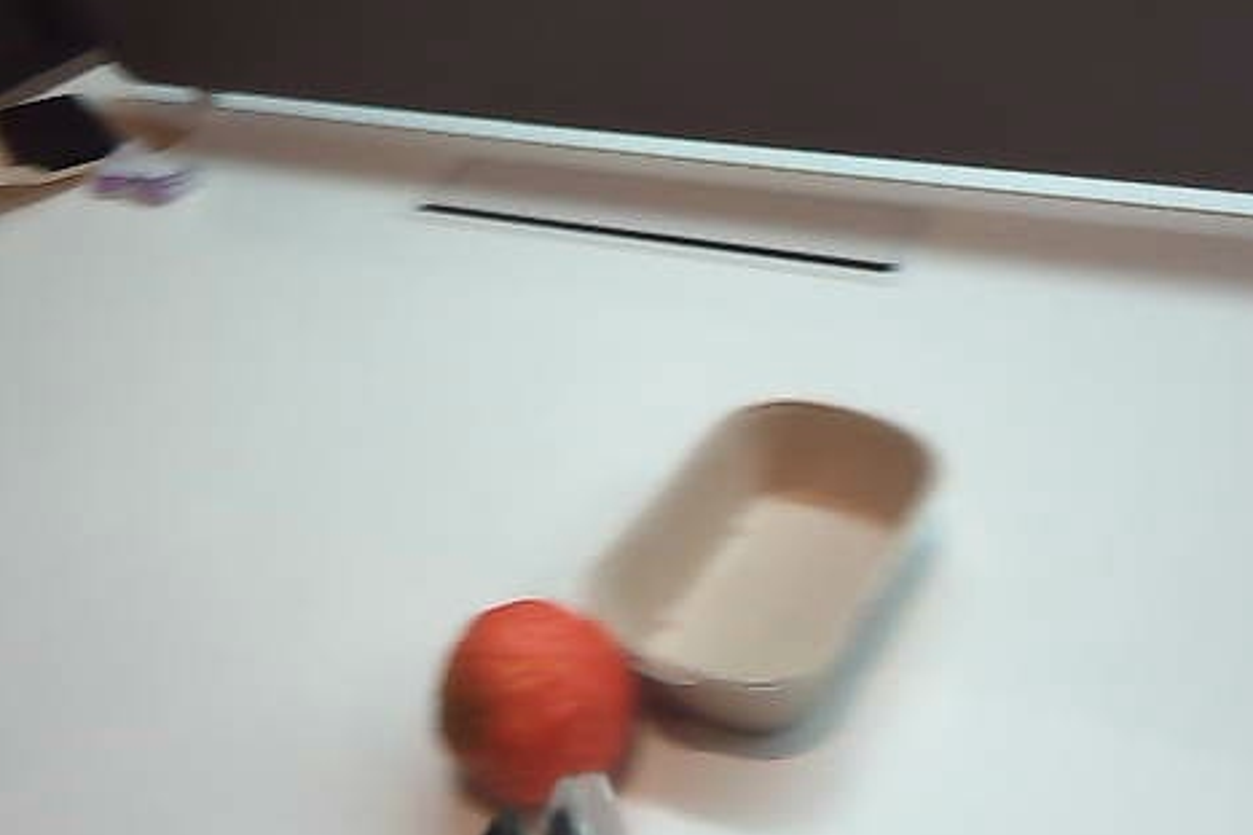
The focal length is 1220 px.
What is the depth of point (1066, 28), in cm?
78.9
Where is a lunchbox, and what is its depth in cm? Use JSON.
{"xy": [776, 562], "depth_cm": 57.9}
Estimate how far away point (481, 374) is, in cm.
73.7
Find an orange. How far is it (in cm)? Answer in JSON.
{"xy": [537, 702], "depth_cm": 44.0}
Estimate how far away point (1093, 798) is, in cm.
46.3
